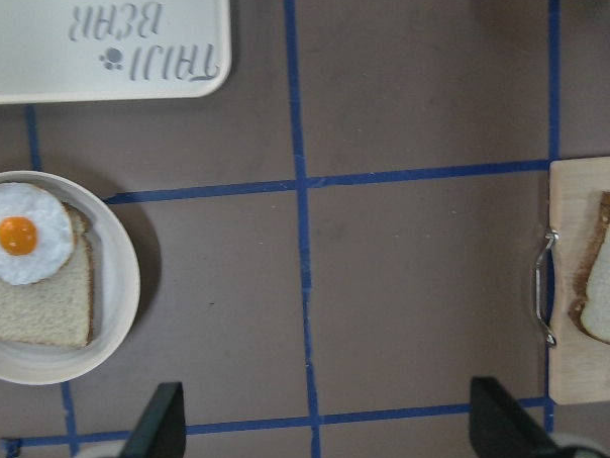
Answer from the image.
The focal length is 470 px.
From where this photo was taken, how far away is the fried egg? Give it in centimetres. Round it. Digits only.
39

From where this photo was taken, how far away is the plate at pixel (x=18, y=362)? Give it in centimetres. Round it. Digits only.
42

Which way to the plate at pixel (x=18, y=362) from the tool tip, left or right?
left

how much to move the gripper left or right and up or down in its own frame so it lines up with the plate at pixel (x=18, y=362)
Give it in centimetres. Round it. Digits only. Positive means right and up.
(-26, -10)

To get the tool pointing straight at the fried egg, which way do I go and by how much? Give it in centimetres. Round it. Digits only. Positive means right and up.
(-24, +3)

